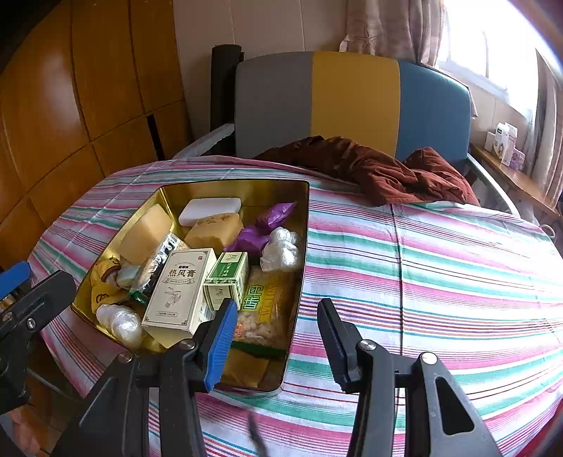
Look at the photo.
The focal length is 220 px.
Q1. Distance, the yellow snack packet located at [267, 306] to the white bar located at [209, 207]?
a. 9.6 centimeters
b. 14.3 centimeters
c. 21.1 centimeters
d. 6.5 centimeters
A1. c

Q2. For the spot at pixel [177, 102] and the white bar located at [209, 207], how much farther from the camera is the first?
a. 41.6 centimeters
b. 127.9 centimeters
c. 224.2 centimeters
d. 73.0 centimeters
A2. d

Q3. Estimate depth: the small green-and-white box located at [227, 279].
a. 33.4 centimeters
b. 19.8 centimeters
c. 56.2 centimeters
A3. b

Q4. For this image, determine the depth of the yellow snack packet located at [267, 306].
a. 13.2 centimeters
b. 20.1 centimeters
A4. b

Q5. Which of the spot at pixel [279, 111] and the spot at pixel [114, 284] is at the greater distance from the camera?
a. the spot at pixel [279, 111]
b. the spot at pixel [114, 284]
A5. a

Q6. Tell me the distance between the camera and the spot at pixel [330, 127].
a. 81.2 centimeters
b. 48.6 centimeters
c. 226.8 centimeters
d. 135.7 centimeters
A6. a

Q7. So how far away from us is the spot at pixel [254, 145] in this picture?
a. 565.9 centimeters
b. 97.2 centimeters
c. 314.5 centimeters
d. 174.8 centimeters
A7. b

